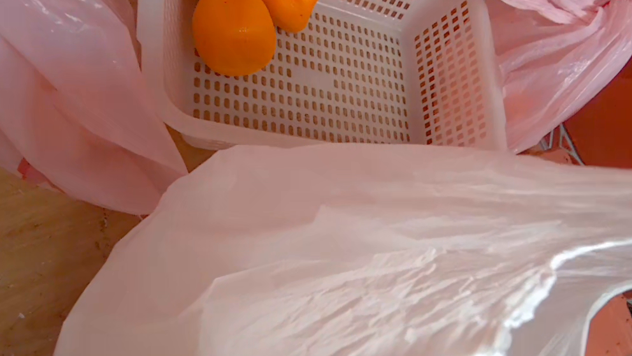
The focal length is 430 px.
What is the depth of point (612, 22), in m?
0.430
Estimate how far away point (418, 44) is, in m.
0.550
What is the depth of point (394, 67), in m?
0.539
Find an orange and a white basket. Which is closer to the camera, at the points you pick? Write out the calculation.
Orange: pixel (230, 25), depth ≈ 37.4 cm
White basket: pixel (388, 73), depth ≈ 53.4 cm
Comparison: 37.4 < 53.4
Closer: orange
